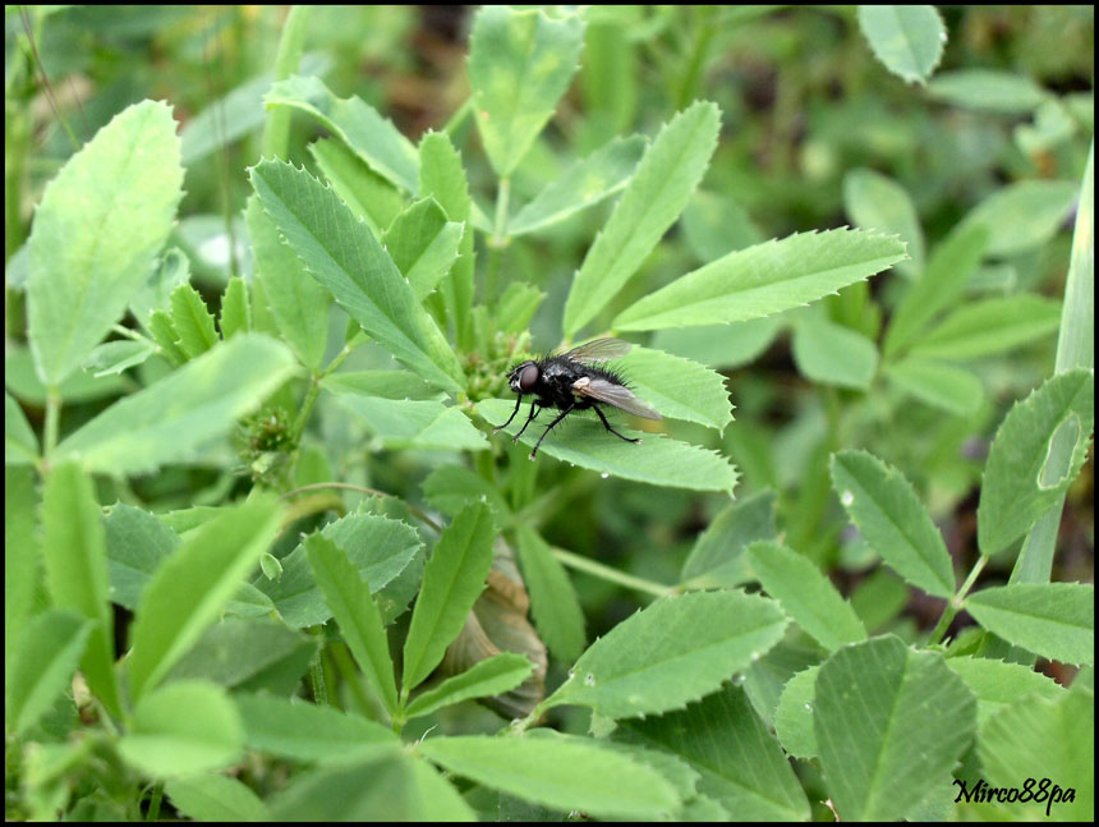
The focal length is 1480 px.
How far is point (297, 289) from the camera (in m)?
0.12
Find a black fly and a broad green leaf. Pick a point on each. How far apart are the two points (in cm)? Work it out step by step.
Black fly: pixel (575, 386), depth ≈ 12.0 cm
Broad green leaf: pixel (764, 280), depth ≈ 12.1 cm
Gap in the image plane ≈ 1.8 cm
Depth gap = 12.1 - 12.0 = 0.1 cm
Total distance = √(gap in the image plane² + depth gap²) = √(1.8² + 0.1²) = 1.8 cm
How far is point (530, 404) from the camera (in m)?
0.12
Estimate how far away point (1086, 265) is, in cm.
13.0
